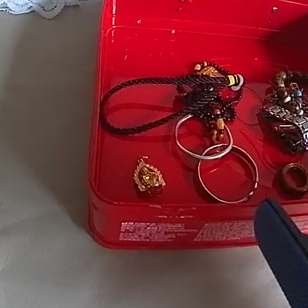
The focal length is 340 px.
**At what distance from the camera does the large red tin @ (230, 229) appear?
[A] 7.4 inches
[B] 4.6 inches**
[A] 7.4 inches

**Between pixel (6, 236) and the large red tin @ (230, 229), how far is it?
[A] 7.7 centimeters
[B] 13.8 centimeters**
[B] 13.8 centimeters

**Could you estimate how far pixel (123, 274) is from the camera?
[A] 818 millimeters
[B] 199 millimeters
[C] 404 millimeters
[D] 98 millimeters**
[B] 199 millimeters

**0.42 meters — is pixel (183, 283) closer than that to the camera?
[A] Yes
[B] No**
[A] Yes

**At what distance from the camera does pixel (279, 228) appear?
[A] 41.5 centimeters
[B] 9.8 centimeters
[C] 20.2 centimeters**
[B] 9.8 centimeters

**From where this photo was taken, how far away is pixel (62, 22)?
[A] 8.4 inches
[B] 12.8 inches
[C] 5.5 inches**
[B] 12.8 inches

